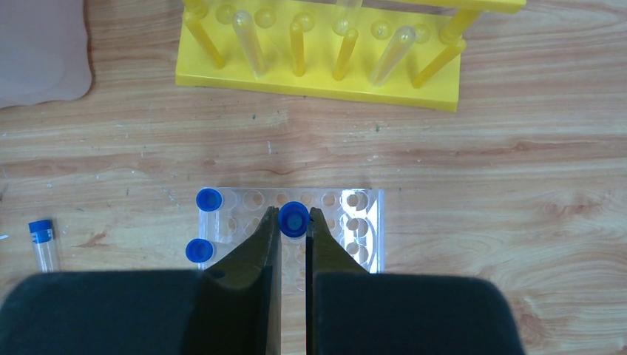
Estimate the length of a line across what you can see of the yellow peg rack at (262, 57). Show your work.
Physical span: about 20.7 cm
Edges: (178, 55), (459, 55)
Apparent span = 459 - 178 = 281 px
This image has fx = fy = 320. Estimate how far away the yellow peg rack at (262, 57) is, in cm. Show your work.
Depth = focal length * physical span / apparent span = 320 * 20.7 / 281 = 23.6 cm
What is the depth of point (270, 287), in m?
0.062
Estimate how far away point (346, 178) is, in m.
0.263
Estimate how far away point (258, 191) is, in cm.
25.6
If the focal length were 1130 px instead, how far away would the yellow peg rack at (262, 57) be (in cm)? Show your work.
Depth = focal length * physical span / apparent span = 1130 * 20.7 / 281 = 83.2 cm
